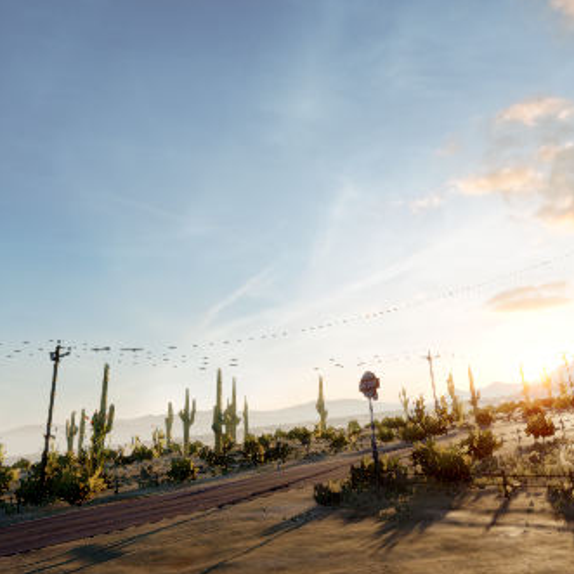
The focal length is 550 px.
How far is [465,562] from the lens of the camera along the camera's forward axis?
13.1 metres

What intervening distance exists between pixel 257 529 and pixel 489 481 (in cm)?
932

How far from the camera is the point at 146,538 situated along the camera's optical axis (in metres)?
20.3

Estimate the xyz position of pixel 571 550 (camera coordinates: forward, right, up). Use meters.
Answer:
(13.04, 6.56, -5.83)

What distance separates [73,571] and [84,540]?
4886mm

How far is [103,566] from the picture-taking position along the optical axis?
17092mm

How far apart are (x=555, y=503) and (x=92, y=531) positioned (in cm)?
1582

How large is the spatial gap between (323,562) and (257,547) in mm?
3094

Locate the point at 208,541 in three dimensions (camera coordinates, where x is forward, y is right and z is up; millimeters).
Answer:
(18589, -2036, -7293)

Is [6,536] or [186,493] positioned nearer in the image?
[6,536]

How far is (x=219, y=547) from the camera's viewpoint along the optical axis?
17.7 m

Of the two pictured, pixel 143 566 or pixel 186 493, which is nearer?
pixel 143 566

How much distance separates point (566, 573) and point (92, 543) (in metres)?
14.9

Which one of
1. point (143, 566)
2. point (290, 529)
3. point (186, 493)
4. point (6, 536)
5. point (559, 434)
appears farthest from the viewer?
point (559, 434)

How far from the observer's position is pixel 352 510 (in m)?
21.0

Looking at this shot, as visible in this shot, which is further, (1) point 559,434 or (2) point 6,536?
(1) point 559,434

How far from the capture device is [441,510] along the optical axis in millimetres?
19385

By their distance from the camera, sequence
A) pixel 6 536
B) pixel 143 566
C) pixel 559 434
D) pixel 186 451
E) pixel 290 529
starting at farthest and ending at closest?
pixel 186 451, pixel 559 434, pixel 6 536, pixel 290 529, pixel 143 566

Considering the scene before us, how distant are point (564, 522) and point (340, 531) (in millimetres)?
6275

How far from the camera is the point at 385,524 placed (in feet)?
59.3

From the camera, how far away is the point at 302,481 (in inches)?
1204

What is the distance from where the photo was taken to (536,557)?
506 inches

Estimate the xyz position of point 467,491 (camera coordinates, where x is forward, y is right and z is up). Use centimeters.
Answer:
(2237, 719, -766)
